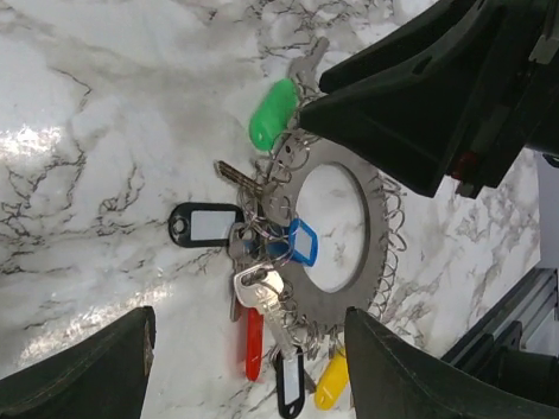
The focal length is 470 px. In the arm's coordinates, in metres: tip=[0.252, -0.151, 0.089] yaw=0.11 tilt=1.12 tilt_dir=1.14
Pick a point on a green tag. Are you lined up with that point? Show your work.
Green tag: pixel (268, 122)
Spot straight below the gripper: (124, 304)
Offset right in the image: about 0.087 m
Offset up in the image: about 0.097 m
Image right, in the arm's axes = (cos(yaw), sin(yaw)) = (cos(0.11), sin(0.11)) = (0.994, 0.110)
Image up, in the arm's axes = (-sin(yaw), cos(yaw)) = (-0.110, 0.994)
Move = offset right * image right + offset up * image up = 0.087 * (0.994, 0.110) + 0.097 * (-0.110, 0.994) = (0.076, 0.106) m
New position = tip + move = (0.252, -0.151) + (0.076, 0.106) = (0.328, -0.045) m
Length of the move = sqrt(0.076^2 + 0.106^2) = 0.130 m
Lined up (within 0.02 m)? 0.130 >= 0.02, so no
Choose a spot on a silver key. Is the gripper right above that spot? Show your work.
Silver key: pixel (303, 69)
Spot straight below the gripper: (124, 304)
Offset right in the image: about 0.119 m
Offset up in the image: about 0.138 m
Image right, in the arm's axes = (cos(yaw), sin(yaw)) = (cos(0.11), sin(0.11)) = (0.994, 0.110)
Image up, in the arm's axes = (-sin(yaw), cos(yaw)) = (-0.110, 0.994)
Move = offset right * image right + offset up * image up = 0.119 * (0.994, 0.110) + 0.138 * (-0.110, 0.994) = (0.103, 0.150) m
New position = tip + move = (0.252, -0.151) + (0.103, 0.150) = (0.355, -0.001) m
Length of the move = sqrt(0.103^2 + 0.150^2) = 0.182 m
Lined up (within 0.02 m)? 0.182 >= 0.02, so no
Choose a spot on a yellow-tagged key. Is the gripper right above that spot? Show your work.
Yellow-tagged key: pixel (334, 379)
Spot straight below the gripper: (124, 304)
Offset right in the image: about 0.157 m
Offset up in the image: about -0.061 m
Image right, in the arm's axes = (cos(yaw), sin(yaw)) = (cos(0.11), sin(0.11)) = (0.994, 0.110)
Image up, in the arm's axes = (-sin(yaw), cos(yaw)) = (-0.110, 0.994)
Move = offset right * image right + offset up * image up = 0.157 * (0.994, 0.110) + (-0.061) * (-0.110, 0.994) = (0.163, -0.043) m
New position = tip + move = (0.252, -0.151) + (0.163, -0.043) = (0.415, -0.194) m
Length of the move = sqrt(0.163^2 + (-0.043)^2) = 0.169 m
Lined up (within 0.02 m)? 0.169 >= 0.02, so no
